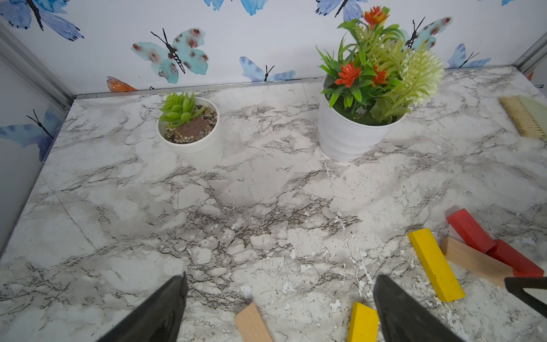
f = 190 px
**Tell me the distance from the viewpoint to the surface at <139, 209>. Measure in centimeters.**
Maybe 32cm.

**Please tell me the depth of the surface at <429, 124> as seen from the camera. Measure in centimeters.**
About 42cm from the camera.

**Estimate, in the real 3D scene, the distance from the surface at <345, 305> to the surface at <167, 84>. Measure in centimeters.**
The distance is about 55cm.

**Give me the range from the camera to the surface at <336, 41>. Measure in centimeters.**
It's roughly 43cm from the lens.

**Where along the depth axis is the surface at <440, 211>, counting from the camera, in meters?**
Looks like 0.33m.

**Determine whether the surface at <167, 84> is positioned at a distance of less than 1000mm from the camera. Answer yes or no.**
Yes.

